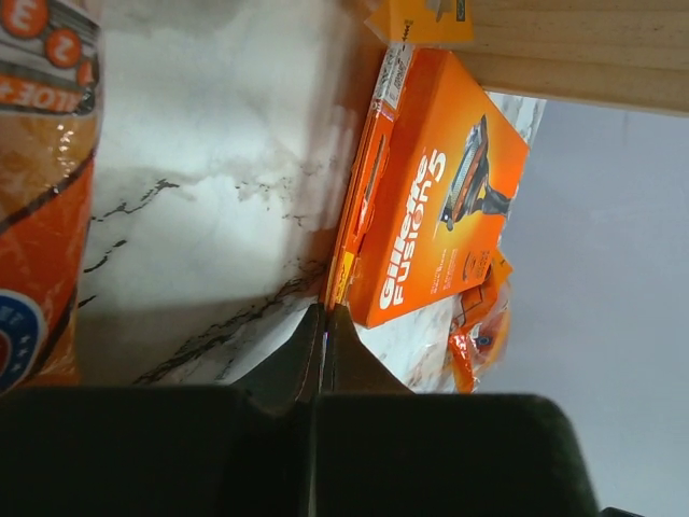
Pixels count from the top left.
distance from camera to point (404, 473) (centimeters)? 3.0cm
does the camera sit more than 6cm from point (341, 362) yep
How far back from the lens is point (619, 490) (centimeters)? 46.3cm
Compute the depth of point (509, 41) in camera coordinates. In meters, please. 0.158m
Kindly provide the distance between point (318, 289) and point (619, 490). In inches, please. 19.6in
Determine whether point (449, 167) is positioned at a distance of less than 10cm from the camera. nope
